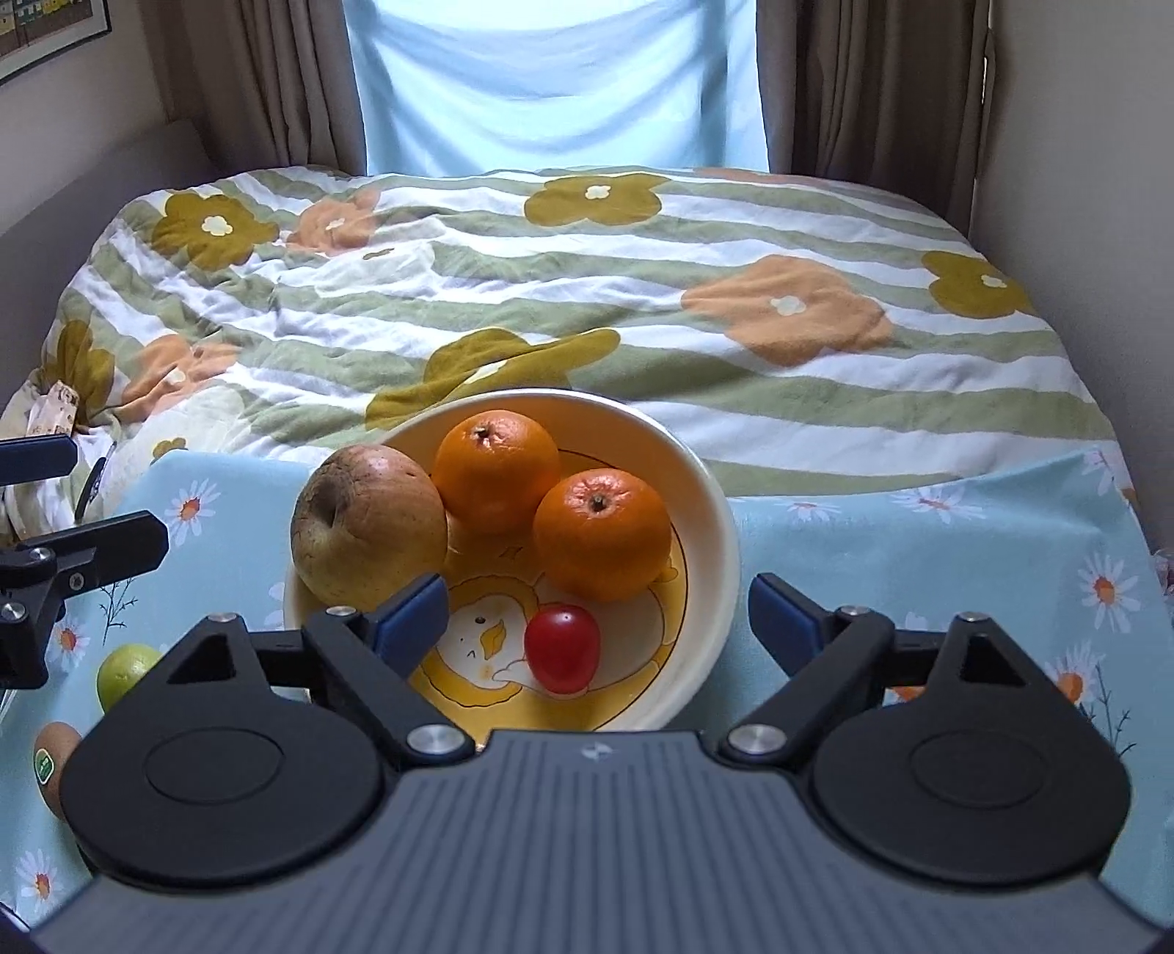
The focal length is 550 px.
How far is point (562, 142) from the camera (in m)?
1.316
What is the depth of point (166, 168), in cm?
101.8
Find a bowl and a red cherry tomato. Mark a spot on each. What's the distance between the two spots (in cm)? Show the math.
Bowl: pixel (662, 637), depth: about 22.0 cm
Red cherry tomato: pixel (560, 637), depth: about 20.0 cm
Difference across the image: about 4.2 cm
Depth difference = 22.0 - 20.0 = 2.0 cm
Total distance = sqrt(difference across the image^2 + depth difference^2) = sqrt(4.2^2 + 2.0^2) = 4.7 cm
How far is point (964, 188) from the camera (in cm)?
98.5
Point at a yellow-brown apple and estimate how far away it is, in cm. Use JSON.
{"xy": [368, 528], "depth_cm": 19.5}
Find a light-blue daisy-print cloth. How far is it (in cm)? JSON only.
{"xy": [1041, 548], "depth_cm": 22.9}
